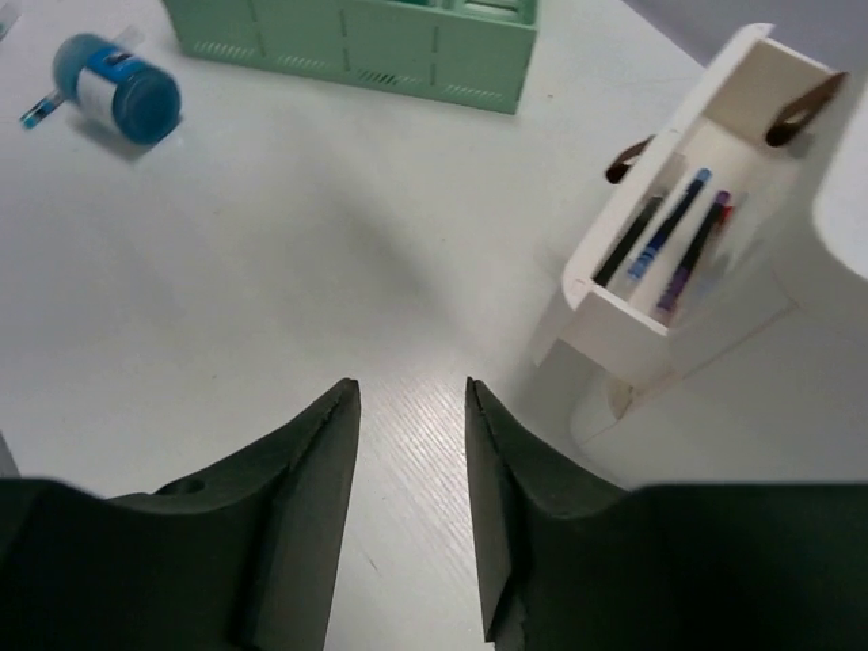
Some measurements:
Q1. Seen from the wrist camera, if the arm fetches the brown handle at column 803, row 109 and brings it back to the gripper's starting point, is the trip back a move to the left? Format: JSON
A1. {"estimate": "yes"}

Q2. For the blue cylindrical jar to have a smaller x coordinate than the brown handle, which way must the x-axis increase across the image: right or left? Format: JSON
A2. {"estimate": "right"}

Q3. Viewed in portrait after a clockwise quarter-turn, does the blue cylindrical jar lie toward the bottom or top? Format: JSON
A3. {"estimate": "top"}

